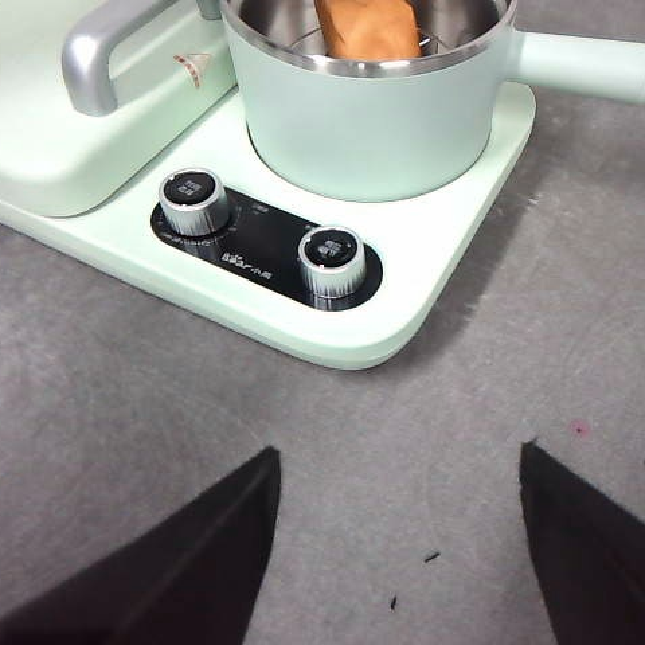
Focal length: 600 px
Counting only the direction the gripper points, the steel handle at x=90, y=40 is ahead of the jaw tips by 23.8 centimetres.
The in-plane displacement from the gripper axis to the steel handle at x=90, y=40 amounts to 15.8 centimetres left and 9.3 centimetres up.
